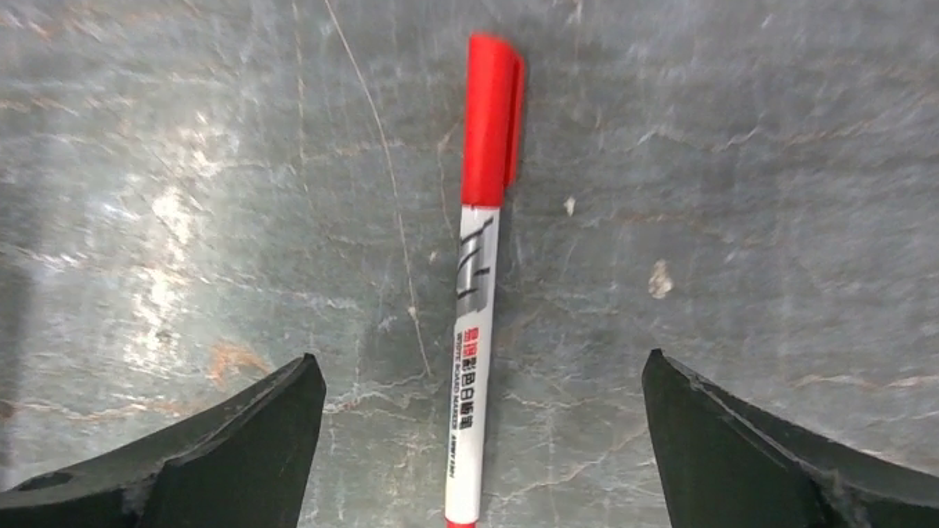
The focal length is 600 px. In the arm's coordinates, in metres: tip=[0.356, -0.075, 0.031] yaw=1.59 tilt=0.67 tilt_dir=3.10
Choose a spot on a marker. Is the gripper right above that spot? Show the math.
Marker: pixel (495, 86)
Spot straight below the gripper: (482, 348)
Error right in the picture ≈ 0.003 m
Error up in the picture ≈ 0.069 m
Picture right, in the arm's axes = (cos(yaw), sin(yaw)) = (cos(1.59), sin(1.59)) = (-0.019, 1.000)
Picture up, in the arm's axes = (-sin(yaw), cos(yaw)) = (-1.000, -0.019)
Move = error right × picture right + error up × picture up = 0.003 × (-0.019, 1.000) + 0.069 × (-1.000, -0.019) = (-0.069, 0.002) m
Goal = tip + move = (0.356, -0.075) + (-0.069, 0.002) = (0.287, -0.073) m
Distance to move = √((-0.069)² + 0.002²) = 0.069 m
Lined up (within 0.02 m)? 0.069 ≥ 0.02, so no
